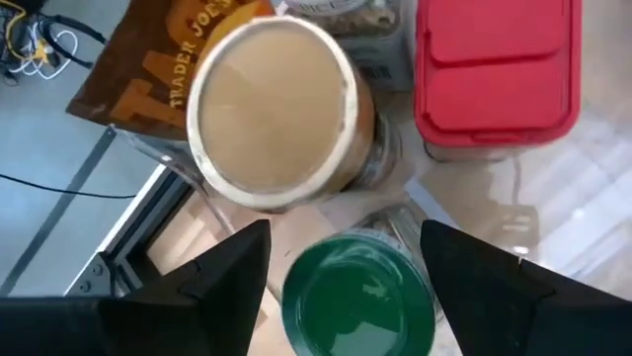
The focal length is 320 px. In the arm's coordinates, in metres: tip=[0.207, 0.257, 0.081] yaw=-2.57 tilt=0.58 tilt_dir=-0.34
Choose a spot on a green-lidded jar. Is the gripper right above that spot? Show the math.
Green-lidded jar: pixel (357, 296)
Going straight down, the gripper lands at: (348, 236)
Gap right in the picture ≈ 0.008 m
Gap up in the picture ≈ -0.015 m
Picture right, in the arm's axes = (cos(yaw), sin(yaw)) = (cos(-2.57), sin(-2.57)) = (-0.841, -0.541)
Picture up, in the arm's axes = (-sin(yaw), cos(yaw)) = (0.541, -0.841)
Move = gap right · picture right + gap up · picture up = 0.008 · (-0.841, -0.541) + (-0.015) · (0.541, -0.841) = (-0.015, 0.008) m
Goal = tip + move = (0.207, 0.257) + (-0.015, 0.008) = (0.192, 0.265) m
Distance to move = √((-0.015)² + 0.008²) = 0.017 m
Lined up (within 0.02 m)? 0.017 < 0.02, so yes
